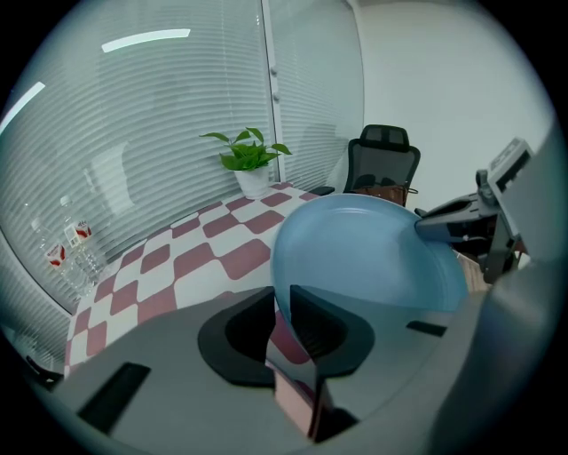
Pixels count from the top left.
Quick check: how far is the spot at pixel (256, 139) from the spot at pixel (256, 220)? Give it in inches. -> ~12.0 inches.
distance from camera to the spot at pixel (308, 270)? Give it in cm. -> ~14.3 centimeters.
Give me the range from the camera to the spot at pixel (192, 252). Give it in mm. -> ~237 millimeters.
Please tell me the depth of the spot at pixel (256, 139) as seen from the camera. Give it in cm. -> ~41.2 centimeters.
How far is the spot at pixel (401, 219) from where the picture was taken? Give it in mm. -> ~171 millimeters.
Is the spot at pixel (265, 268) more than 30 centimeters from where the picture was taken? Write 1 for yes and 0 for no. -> 0
